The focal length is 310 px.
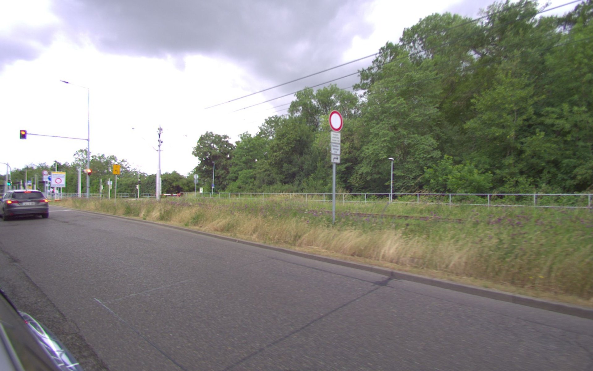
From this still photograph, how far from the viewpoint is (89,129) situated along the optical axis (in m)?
27.7

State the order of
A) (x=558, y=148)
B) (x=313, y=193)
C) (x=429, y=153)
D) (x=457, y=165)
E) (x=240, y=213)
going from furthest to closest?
(x=313, y=193) → (x=429, y=153) → (x=457, y=165) → (x=558, y=148) → (x=240, y=213)

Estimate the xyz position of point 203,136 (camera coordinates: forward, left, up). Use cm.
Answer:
(5025, 1451, 766)

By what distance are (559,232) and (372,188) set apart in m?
24.5

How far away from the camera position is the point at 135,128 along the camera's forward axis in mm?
28859

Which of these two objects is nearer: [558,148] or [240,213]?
[240,213]

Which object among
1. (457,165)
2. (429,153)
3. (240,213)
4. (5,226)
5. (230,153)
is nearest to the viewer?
(240,213)

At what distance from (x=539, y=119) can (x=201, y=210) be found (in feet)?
80.2

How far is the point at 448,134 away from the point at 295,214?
74.7 feet

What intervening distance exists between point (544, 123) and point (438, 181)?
9430 millimetres

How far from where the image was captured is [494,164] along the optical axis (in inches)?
900

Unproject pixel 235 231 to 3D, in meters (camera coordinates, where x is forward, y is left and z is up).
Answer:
(9.43, 1.73, -1.40)

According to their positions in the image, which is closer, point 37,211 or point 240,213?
point 240,213

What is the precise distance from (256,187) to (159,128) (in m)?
14.7

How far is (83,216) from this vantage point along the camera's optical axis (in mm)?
17988

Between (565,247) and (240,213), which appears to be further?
(240,213)

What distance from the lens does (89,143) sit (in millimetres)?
27533

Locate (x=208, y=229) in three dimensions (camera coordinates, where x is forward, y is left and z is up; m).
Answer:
(10.40, 2.81, -1.47)

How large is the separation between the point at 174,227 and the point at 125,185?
61962 mm

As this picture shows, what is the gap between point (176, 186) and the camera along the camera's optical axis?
6581 cm

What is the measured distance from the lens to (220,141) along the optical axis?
4972cm

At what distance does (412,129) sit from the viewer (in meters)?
25.8

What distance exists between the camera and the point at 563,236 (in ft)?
14.8
